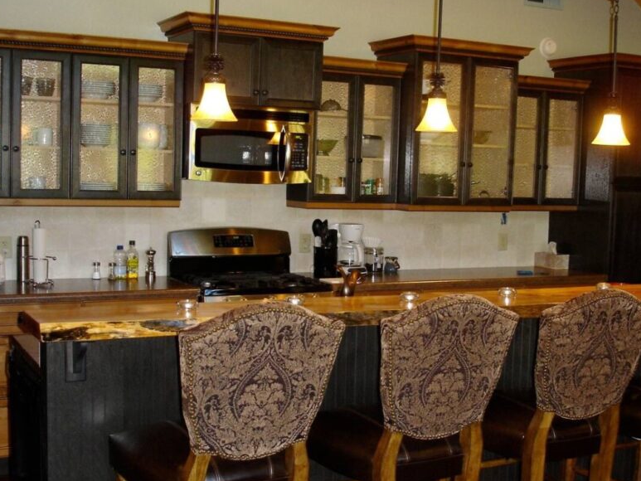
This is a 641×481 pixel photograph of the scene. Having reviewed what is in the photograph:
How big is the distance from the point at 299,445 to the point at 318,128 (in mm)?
3237

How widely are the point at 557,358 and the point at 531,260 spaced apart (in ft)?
12.6

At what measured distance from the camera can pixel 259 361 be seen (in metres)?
2.41

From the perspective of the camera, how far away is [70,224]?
5.22m

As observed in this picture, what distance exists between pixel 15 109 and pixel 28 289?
92 cm

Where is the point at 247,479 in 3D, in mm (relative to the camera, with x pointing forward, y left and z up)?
(2505, 198, -648)

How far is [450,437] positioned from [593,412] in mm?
532

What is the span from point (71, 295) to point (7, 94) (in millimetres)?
1071

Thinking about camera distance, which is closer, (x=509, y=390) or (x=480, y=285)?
(x=509, y=390)

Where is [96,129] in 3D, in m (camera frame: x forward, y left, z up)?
(4.96, 1.19, 0.59)

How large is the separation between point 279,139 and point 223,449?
10.1ft

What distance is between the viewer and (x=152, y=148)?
510cm

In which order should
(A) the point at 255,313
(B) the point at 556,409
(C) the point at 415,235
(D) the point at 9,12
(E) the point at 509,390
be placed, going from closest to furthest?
(A) the point at 255,313
(B) the point at 556,409
(E) the point at 509,390
(D) the point at 9,12
(C) the point at 415,235

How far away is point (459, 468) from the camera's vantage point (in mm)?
2826

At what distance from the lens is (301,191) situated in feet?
18.4

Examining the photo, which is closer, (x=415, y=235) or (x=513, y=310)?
(x=513, y=310)

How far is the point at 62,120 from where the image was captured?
16.0 feet

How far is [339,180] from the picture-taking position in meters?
5.63

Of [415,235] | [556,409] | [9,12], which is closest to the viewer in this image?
[556,409]

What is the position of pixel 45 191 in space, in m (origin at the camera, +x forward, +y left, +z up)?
(4.84, 1.43, 0.25)

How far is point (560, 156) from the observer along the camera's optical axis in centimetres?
630

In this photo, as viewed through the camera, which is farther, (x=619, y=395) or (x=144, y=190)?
(x=144, y=190)

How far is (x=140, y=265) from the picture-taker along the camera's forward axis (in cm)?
538
